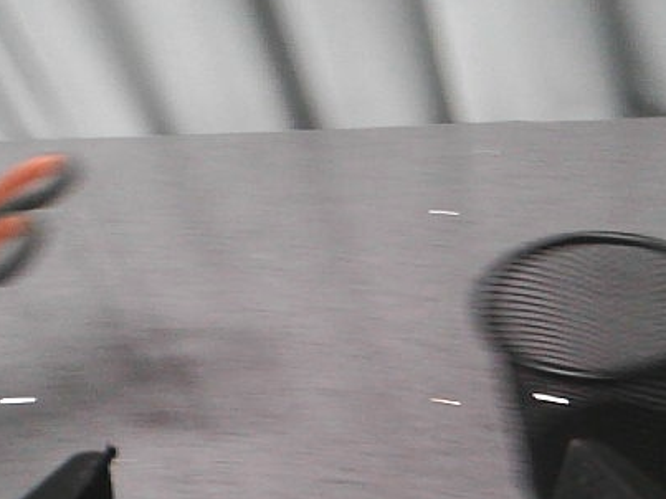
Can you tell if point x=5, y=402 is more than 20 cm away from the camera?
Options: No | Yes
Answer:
Yes
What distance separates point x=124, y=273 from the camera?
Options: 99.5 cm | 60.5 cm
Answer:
60.5 cm
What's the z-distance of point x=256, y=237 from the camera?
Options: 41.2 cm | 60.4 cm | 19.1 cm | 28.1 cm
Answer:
60.4 cm
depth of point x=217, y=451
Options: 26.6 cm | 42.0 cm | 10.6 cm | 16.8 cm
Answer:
42.0 cm
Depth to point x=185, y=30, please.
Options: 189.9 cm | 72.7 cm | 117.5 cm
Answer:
72.7 cm
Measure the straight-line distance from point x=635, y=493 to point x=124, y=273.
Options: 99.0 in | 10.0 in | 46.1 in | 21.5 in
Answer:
21.5 in
